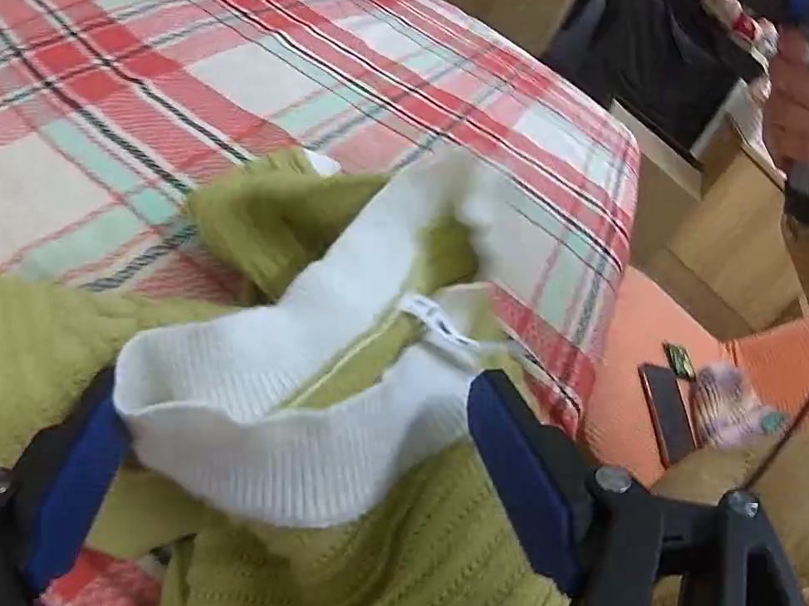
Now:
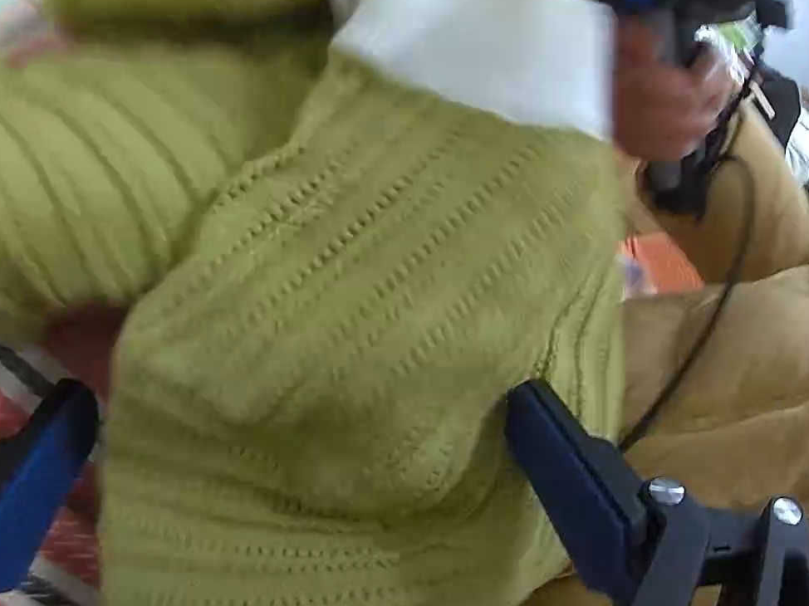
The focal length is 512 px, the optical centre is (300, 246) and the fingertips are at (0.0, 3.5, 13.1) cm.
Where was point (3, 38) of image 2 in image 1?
[131, 267]
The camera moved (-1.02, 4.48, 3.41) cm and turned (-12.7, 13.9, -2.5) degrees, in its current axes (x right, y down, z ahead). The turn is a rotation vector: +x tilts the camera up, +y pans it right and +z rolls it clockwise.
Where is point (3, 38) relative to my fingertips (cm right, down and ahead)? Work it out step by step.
In image 1: (131, 267)
Lens distortion: too large to triangulate
Depth by eye ≈ 18.5 cm
Right of the camera ≈ -13.1 cm
Down from the camera ≈ -9.2 cm
From the fingertips = (right, down, depth) - fingertips = (-13.1, -9.2, 18.5) - (0.0, 3.5, 13.1) = (-13.1, -12.7, 5.4) cm
Between the fingers? no
